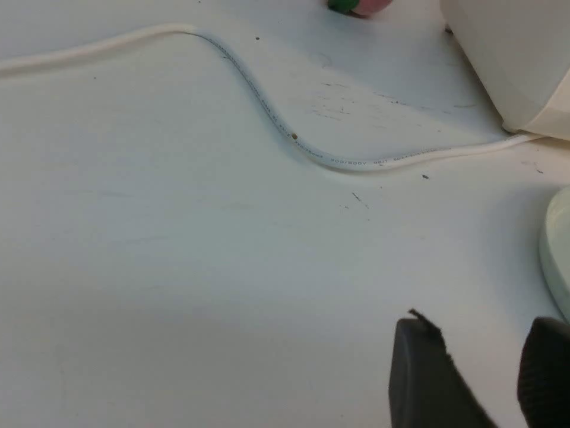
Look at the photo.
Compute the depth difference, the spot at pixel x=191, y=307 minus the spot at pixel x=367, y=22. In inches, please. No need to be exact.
Close to -10 in.

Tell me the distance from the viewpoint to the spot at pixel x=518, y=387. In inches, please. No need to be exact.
4 in or so.

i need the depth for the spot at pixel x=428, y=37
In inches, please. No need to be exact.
20 in from the camera.

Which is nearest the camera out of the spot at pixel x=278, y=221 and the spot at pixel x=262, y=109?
The spot at pixel x=278, y=221 is nearer.

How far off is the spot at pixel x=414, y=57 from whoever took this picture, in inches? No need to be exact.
Its depth is about 19 in.

